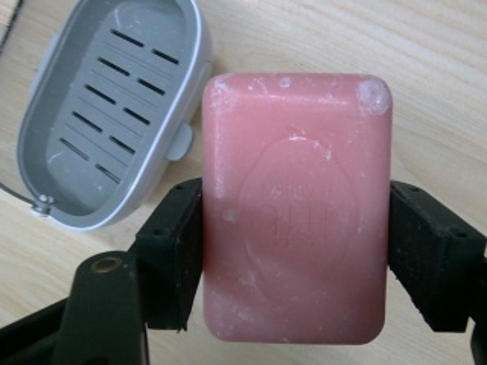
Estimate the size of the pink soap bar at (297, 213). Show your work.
Real size ≈ 6.9 cm
Endpoints: (297, 73), (297, 342)
Size in the image = 342 − 73 = 269 px
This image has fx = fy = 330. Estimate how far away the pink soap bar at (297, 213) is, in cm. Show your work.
Distance from the camera = focal length × real size ÷ size in the image = 330 × 6.9 ÷ 269 = 8.5 cm
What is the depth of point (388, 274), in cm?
20.0
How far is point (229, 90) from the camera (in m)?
0.08
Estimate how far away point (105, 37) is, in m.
0.18
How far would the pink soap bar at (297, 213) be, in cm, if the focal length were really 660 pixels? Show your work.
Distance from the camera = focal length × real size ÷ size in the image = 660 × 6.9 ÷ 269 = 16.9 cm
